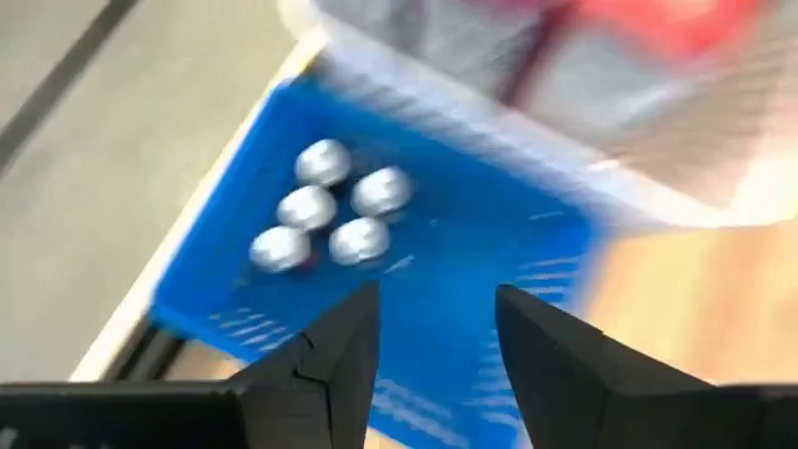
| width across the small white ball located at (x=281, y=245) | 2.6 centimetres |
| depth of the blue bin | 21.1 centimetres |
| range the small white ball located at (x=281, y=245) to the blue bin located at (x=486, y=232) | 10.4 centimetres |
